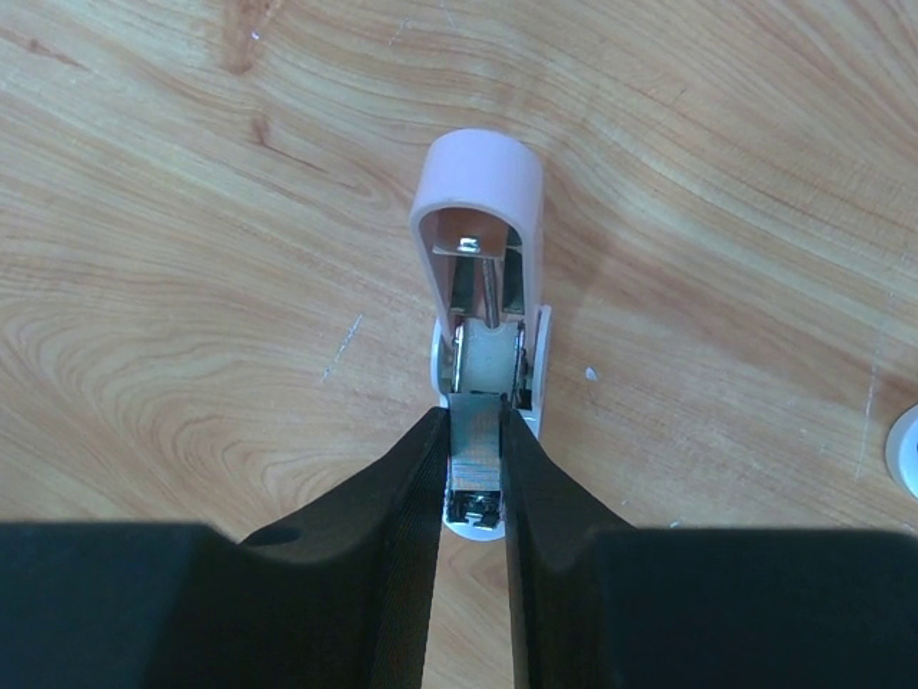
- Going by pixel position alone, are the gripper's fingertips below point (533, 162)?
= yes
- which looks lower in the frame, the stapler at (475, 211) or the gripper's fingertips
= the gripper's fingertips
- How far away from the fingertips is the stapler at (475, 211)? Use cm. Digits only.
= 5.9
